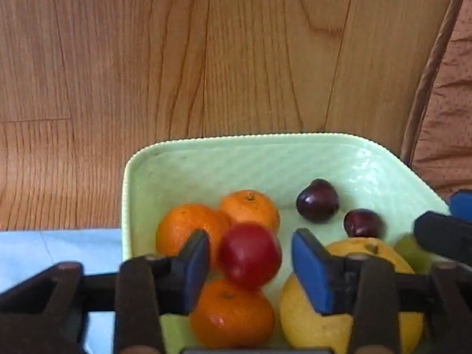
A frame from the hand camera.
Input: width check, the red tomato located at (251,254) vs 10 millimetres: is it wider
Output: Yes.
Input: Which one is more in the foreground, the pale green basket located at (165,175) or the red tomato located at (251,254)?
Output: The red tomato.
